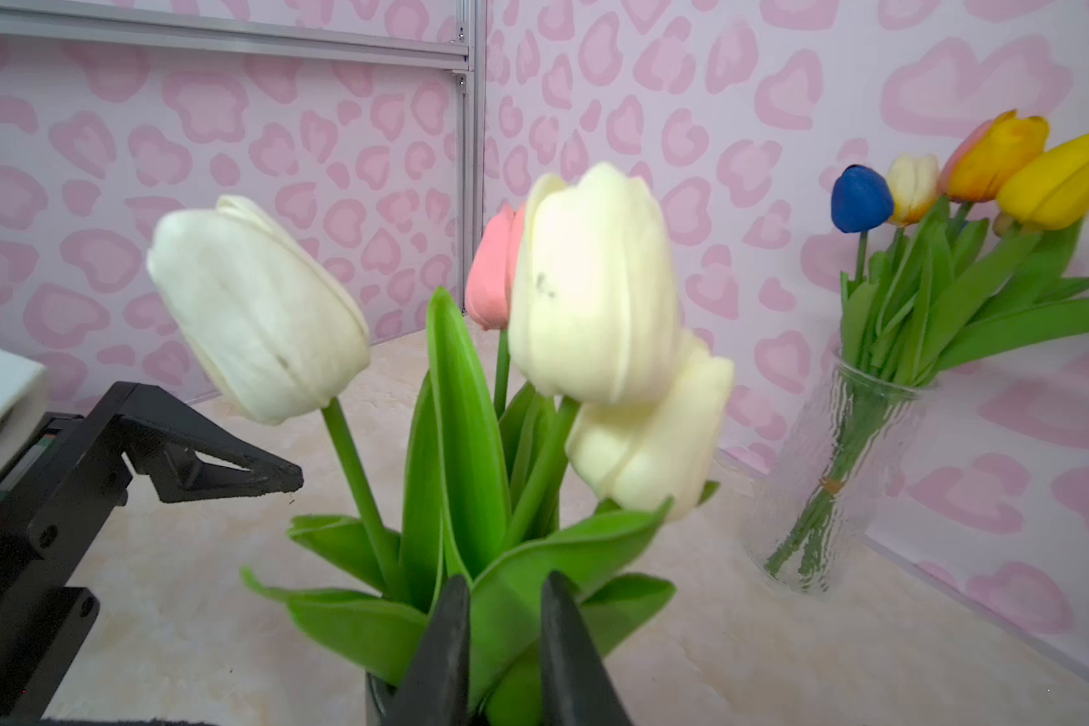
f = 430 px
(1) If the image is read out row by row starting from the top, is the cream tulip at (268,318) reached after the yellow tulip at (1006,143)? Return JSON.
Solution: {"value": "yes"}
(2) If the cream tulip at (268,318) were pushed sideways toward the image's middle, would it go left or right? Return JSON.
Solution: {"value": "right"}
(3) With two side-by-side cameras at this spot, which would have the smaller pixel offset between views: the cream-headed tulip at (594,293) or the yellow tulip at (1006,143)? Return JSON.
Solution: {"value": "the yellow tulip"}
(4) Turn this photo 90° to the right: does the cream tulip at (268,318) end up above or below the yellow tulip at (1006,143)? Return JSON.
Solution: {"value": "above"}
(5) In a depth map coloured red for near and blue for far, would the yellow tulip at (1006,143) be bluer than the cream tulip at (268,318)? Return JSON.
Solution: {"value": "yes"}
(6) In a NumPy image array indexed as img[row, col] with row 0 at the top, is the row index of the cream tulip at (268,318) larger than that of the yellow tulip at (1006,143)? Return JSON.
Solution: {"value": "yes"}
